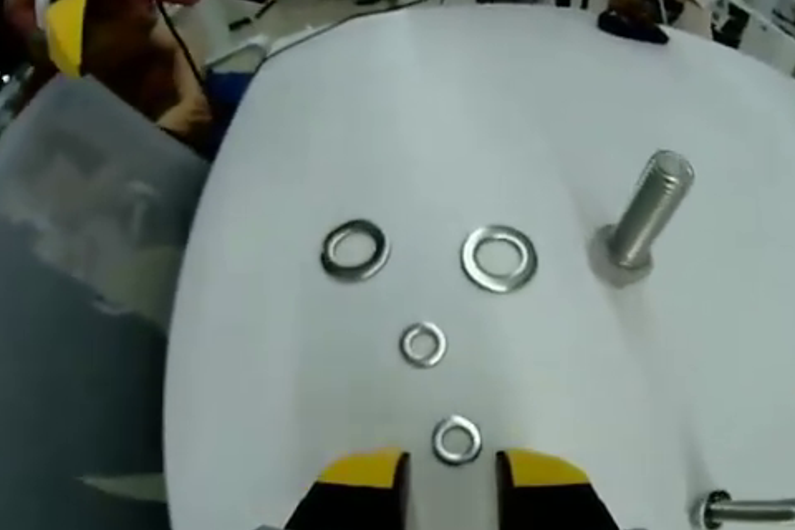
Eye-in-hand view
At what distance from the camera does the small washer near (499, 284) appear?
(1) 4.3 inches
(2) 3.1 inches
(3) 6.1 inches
3
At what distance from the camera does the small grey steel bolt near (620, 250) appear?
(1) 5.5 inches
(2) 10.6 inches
1
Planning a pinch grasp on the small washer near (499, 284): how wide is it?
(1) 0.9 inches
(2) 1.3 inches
2
